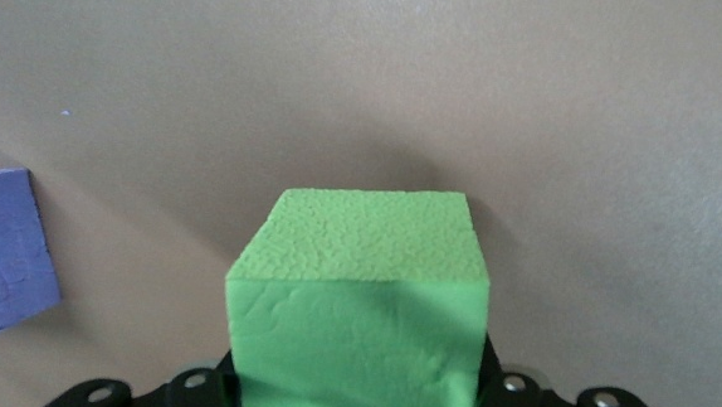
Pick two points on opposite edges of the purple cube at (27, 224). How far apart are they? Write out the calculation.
Actual size ≈ 6.3 cm
Edge pixels: (27, 169), (27, 318)
Size in pixels = 318 - 169 = 149 px
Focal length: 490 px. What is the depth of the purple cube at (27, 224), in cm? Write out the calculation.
Depth = focal length * actual size / size in pixels = 490 * 6.3 / 149 = 20.7 cm
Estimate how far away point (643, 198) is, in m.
0.169
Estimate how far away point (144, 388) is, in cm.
22.1
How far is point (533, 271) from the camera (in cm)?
18.0
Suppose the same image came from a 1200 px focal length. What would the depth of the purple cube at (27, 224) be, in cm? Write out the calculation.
Depth = focal length * actual size / size in pixels = 1200 * 6.3 / 149 = 50.7 cm
